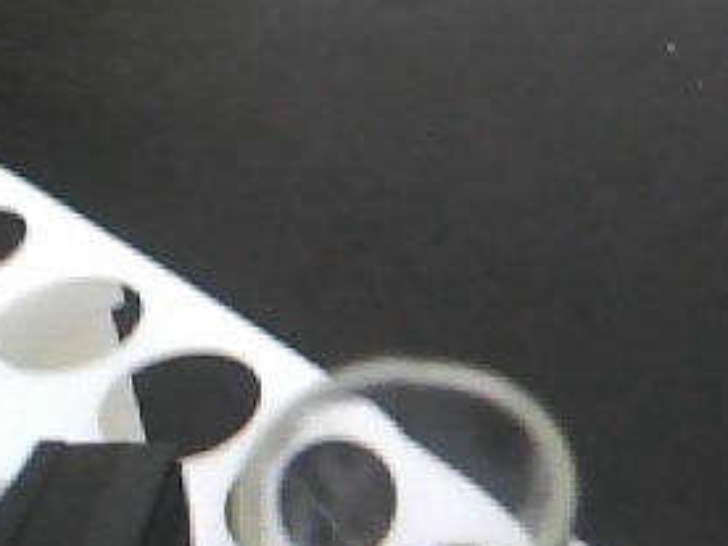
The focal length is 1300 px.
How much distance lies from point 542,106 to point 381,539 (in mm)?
300

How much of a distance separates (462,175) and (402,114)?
0.131ft

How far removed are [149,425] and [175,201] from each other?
19.9 cm

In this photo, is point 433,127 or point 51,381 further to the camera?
point 433,127

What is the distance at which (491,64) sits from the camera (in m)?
0.44

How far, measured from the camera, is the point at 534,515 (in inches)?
3.85

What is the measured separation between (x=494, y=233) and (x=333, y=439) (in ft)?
0.83

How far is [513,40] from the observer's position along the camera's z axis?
452 millimetres

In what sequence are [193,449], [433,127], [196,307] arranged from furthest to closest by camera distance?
[433,127], [196,307], [193,449]

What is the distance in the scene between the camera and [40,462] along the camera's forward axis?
108 mm

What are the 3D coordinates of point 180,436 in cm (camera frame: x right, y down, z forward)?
(-2.7, 2.4, 19.6)

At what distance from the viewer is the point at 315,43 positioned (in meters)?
0.46

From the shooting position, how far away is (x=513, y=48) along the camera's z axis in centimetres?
44.9

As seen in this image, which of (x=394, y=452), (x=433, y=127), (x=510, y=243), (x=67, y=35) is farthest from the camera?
(x=67, y=35)

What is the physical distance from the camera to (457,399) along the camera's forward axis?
0.378 feet

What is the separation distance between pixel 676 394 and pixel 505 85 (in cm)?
14.8

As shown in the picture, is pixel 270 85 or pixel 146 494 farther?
pixel 270 85

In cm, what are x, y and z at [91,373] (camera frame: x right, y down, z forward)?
(-4.1, 1.5, 20.4)

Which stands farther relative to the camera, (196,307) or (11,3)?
(11,3)

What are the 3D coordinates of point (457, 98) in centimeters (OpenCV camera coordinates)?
(3.1, -5.8, 42.7)

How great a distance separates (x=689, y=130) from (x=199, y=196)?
15.4 cm

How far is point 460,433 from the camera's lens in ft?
0.38

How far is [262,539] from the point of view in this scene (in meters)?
0.10
